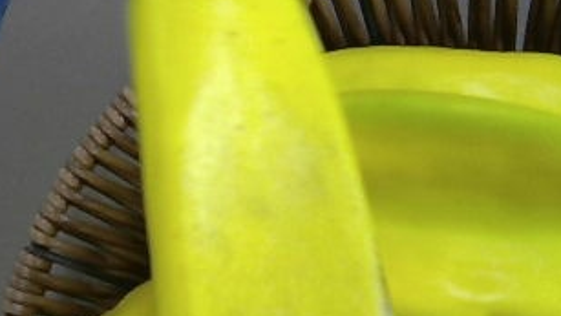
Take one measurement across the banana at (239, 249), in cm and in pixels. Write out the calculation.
True span ~ 3.3 cm
Opposite edges: (152, 259), (372, 236)
Apparent span = sqrt((372 - 152)**2 + (259 - 236)**2) = 221 px
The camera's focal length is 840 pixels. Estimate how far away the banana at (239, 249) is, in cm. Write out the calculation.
Depth = focal length * true span / apparent span = 840 * 3.3 / 221 = 12.5 cm
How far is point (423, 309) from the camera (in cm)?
17.0
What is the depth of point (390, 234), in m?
0.172
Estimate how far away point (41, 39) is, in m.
0.269
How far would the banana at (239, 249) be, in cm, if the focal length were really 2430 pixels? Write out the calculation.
Depth = focal length * true span / apparent span = 2430 * 3.3 / 221 = 36.3 cm
